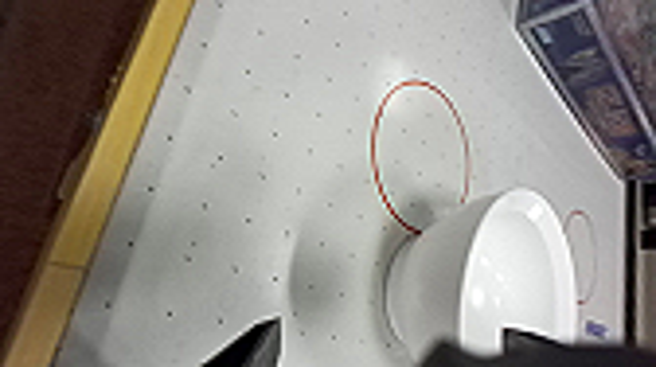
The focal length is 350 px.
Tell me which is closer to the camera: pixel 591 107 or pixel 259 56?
pixel 259 56

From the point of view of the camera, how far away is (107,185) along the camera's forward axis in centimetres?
13.6

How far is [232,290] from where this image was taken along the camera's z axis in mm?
181

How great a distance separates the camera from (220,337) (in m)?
0.176

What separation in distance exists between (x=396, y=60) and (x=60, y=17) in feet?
2.898

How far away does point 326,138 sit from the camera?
224 mm

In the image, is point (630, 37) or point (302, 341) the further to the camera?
point (630, 37)

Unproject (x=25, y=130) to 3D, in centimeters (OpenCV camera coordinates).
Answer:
(-63.5, -11.2, 74.3)

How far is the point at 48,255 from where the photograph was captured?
0.129m

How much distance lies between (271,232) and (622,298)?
26.26 inches

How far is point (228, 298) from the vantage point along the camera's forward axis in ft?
0.590

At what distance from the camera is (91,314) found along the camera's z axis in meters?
0.145

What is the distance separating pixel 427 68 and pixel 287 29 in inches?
5.23

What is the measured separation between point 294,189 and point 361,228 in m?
0.058

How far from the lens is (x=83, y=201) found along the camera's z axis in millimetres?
132

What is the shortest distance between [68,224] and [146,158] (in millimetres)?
44

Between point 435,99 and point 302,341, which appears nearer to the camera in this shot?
point 302,341

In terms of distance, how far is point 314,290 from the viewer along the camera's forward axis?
0.211 meters

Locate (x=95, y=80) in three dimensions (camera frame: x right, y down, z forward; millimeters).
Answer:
(-540, -242, 823)

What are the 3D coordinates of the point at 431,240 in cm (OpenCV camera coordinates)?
(6.3, 3.4, 21.3)

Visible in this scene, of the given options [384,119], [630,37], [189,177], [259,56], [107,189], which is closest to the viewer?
[107,189]

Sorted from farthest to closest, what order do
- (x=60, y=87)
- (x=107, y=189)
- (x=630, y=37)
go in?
(x=60, y=87), (x=630, y=37), (x=107, y=189)

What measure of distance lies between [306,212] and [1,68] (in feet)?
2.873
